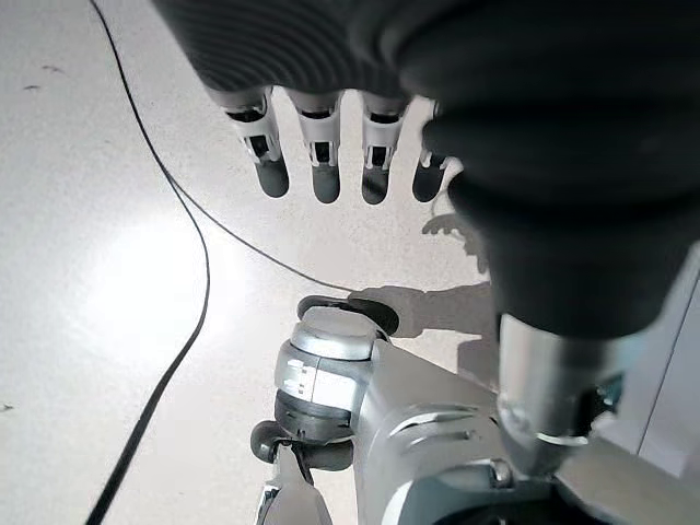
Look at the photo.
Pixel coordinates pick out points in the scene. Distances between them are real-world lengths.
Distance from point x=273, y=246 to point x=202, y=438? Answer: 38 centimeters.
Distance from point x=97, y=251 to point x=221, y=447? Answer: 41 centimeters.
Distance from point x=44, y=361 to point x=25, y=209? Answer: 26 centimeters.
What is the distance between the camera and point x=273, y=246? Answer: 65 centimeters.
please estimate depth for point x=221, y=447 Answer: 62 centimeters.
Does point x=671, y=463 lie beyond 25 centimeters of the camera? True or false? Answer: True.
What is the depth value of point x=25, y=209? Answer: 57 centimeters.
